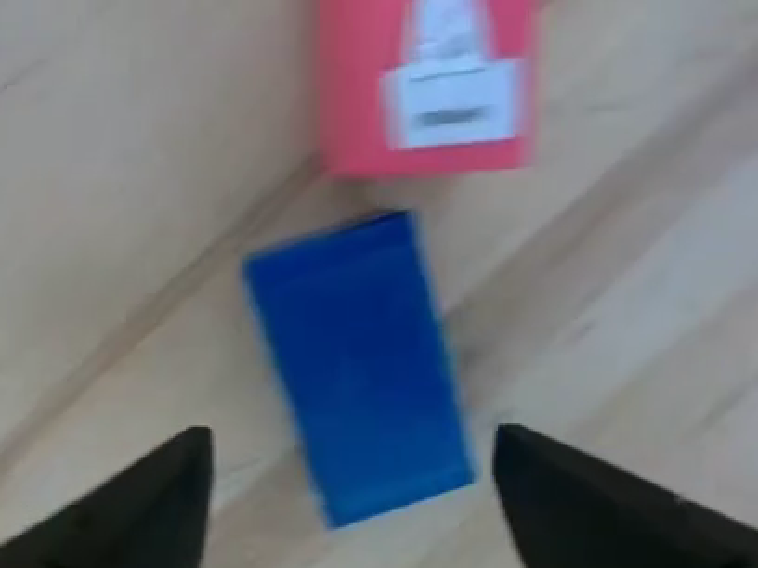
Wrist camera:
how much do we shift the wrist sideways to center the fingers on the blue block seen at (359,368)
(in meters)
Right by 0.003 m
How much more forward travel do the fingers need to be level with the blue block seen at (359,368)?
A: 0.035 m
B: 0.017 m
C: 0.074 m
B
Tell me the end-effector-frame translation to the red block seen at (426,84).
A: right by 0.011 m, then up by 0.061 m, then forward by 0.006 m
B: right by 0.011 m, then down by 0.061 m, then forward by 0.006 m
A
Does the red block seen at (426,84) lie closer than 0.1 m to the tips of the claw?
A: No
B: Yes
B
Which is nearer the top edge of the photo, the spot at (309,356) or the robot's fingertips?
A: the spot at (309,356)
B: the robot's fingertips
A
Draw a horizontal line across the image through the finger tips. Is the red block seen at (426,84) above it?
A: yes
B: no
A
